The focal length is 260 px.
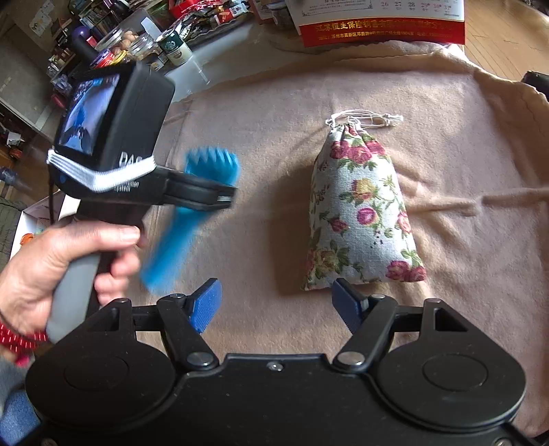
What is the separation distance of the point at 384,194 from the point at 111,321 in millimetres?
183

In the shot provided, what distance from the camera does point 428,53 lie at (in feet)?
0.795

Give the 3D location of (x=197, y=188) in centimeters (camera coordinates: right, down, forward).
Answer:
(-5.5, -2.5, 16.9)

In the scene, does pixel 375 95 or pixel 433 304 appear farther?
pixel 375 95

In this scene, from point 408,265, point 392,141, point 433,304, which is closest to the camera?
point 433,304

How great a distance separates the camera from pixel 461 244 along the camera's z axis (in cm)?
18.7

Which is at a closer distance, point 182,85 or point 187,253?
point 187,253

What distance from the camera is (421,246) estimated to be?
0.660 feet

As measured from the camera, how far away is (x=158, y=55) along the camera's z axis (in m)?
0.476

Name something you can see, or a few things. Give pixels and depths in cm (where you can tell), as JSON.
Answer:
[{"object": "floral drawstring bag", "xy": [360, 213], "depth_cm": 17.6}, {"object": "beige blanket", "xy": [463, 164], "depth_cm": 20.9}, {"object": "white box", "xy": [24, 219]}, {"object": "blue scoop", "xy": [214, 163]}]

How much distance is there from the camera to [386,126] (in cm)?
25.6

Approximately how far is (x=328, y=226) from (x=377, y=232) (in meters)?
0.037

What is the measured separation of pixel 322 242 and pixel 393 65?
0.276m

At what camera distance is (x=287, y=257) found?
9.52 inches

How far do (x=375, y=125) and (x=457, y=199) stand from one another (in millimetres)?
122

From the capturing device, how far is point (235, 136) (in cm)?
32.7

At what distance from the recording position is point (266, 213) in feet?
0.874

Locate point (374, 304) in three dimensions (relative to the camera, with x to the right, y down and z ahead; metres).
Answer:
(0.038, 0.031, 0.091)
